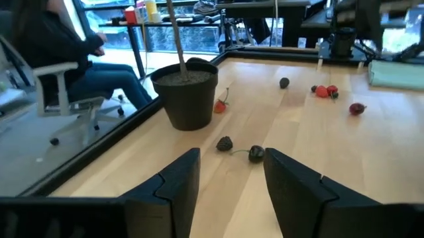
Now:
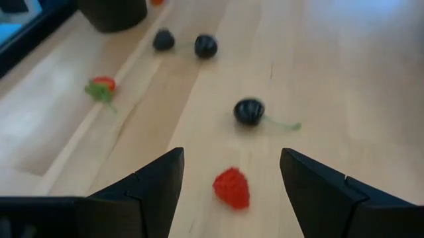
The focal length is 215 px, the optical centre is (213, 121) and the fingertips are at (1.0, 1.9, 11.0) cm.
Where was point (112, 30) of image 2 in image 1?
[185, 129]
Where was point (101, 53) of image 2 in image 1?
[176, 145]
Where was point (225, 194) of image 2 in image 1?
out of view
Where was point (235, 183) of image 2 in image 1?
out of view
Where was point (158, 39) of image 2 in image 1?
[220, 143]
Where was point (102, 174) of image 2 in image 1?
out of view
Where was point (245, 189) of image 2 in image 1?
out of view
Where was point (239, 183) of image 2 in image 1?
out of view
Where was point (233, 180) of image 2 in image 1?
out of view
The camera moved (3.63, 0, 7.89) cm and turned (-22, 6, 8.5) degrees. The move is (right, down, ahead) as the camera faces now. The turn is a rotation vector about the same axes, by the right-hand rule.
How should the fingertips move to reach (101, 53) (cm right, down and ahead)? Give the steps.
In image 1: (176, 145)
Lens distortion: small
Corrected for the turn = (176, 145) rotated by (22, -6, -8.5) degrees = (149, 68)
Disparity in x = 149 - 101 = 48 px
Pixels from centre = 149 - 213 = -64 px
Depth = (focal length * move right - pixels from centre * move ahead) / disparity = (215 * 3.63 - (-64) * 7.89) / 48 = (780.45 - (-504.96)) / 48 = 1285.41 / 48 = 26.8 cm
Right of the camera ~ -14.2 cm
Down from the camera ~ -8.5 cm
From the fingertips = (right, down, depth) - fingertips = (-14.2, -8.5, 26.8) - (1.0, 1.9, 11.0) = (-15.2, -10.4, 15.8) cm
If I closed now, would that point be between the fingertips? no
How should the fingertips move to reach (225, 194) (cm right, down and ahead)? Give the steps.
In image 1: out of view, so can't triangulate
Depth ~ 14.2 cm
Right of the camera = (x - centre x) * depth / focal length = (225 - 213) * 14.2 / 215 = 0.8 cm
Down from the camera = (y - centre y) * depth / focal length = (194 - 121) * 14.2 / 215 = 4.8 cm
From the fingertips = (right, down, depth) - fingertips = (0.8, 4.8, 14.2) - (1.0, 1.9, 11.0) = (-0.2, 2.9, 3.2) cm
If I closed now, would that point be between the fingertips? no
